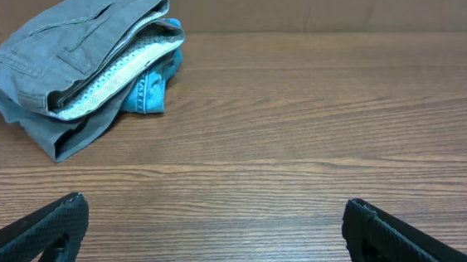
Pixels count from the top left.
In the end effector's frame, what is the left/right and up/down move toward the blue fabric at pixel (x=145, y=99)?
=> Left: 9.6cm, down: 6.9cm.
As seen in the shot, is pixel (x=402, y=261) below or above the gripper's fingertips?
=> Below.
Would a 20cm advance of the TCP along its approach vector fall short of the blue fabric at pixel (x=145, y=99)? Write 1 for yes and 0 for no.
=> 1
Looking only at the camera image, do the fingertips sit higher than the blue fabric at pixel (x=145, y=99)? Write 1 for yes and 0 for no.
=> 0.
